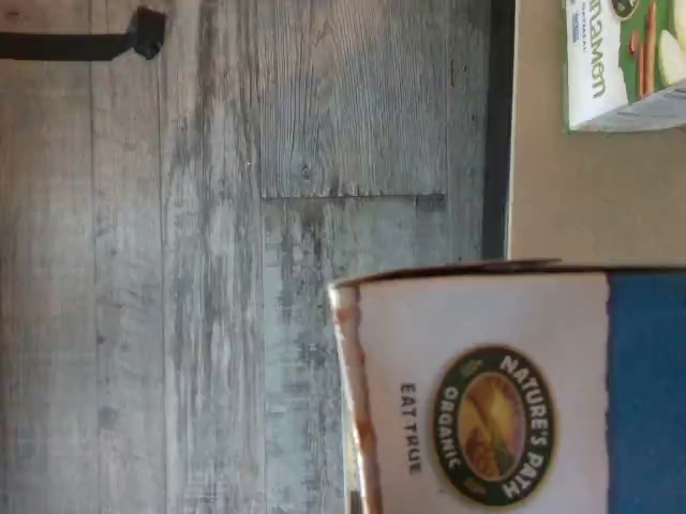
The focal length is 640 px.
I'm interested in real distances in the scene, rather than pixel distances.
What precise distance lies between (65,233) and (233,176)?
124mm

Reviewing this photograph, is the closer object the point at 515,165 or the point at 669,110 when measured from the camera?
the point at 669,110

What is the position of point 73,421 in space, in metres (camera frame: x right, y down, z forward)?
(-0.198, 0.108, 0.461)

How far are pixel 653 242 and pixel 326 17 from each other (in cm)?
26.4

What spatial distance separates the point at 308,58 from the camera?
457 millimetres

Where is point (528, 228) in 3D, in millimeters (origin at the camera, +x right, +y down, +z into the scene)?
(105, -24, 386)

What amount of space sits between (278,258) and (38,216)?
0.169 metres

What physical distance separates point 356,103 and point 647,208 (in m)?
0.204

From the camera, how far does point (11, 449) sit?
1.508 feet

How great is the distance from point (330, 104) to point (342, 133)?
2.2 cm

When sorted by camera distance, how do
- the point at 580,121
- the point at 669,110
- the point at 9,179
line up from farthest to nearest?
the point at 9,179, the point at 580,121, the point at 669,110

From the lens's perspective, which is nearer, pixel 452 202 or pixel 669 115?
pixel 669 115

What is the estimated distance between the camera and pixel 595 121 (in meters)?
0.346

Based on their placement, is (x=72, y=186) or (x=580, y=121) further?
(x=72, y=186)

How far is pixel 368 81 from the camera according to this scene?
0.459m

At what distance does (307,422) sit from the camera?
1.533 feet

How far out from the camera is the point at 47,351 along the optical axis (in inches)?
18.07

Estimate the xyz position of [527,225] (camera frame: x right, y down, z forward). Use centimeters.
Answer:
(10.5, -2.6, 38.6)

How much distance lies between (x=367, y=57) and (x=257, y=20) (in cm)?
8.0

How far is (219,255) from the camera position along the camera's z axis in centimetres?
46.0

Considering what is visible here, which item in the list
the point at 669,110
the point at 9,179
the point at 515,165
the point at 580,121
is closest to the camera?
the point at 669,110

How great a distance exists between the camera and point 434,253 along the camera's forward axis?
46.5 cm

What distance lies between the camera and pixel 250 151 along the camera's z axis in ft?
1.501
